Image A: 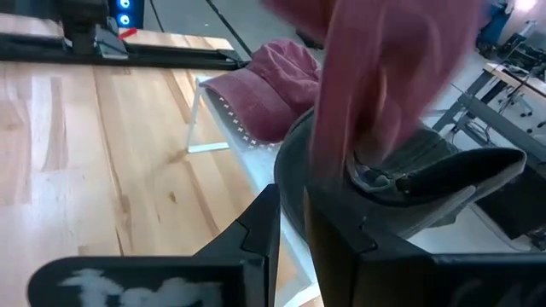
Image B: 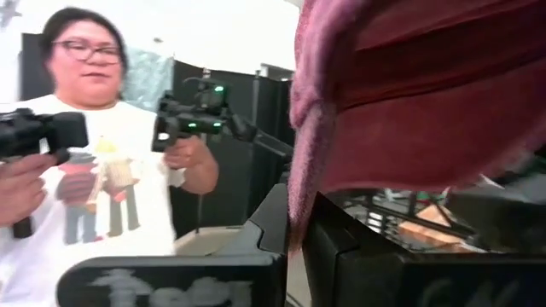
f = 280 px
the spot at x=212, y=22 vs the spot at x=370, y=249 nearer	The spot at x=370, y=249.
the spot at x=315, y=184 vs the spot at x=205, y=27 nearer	The spot at x=315, y=184.
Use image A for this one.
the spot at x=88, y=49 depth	0.570 m.
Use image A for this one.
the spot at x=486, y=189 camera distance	0.240 m.
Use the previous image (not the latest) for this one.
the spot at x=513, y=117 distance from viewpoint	2.443 m.
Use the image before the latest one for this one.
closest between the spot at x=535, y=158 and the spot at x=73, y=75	The spot at x=73, y=75.
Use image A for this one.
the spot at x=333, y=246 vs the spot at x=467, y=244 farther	The spot at x=467, y=244.
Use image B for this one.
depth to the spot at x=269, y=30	3.349 m.
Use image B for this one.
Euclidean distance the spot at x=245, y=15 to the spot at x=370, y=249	3.510 m.
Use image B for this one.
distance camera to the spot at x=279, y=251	0.059 m.
